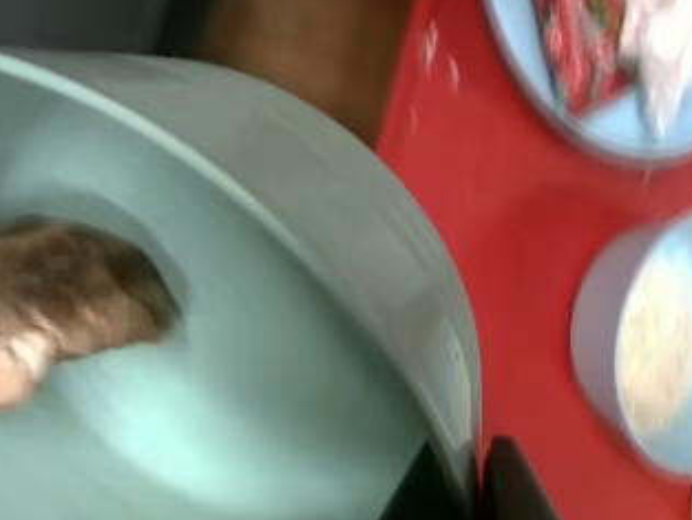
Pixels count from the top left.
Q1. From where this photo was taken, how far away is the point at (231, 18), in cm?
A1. 26.0

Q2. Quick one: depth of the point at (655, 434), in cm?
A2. 32.9

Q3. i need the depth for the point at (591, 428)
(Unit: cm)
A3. 33.4

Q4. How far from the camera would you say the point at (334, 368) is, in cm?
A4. 12.4

